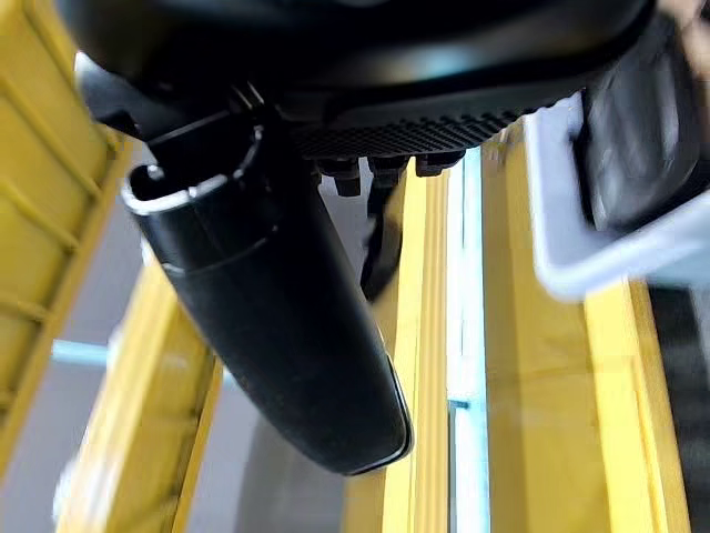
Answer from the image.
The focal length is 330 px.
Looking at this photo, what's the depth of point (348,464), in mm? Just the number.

90

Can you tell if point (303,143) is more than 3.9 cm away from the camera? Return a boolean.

True

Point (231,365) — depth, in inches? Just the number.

2.7

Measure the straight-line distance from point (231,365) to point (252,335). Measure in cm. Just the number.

1.2

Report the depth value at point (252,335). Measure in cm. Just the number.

6.3

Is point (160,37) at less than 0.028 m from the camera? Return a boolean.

False

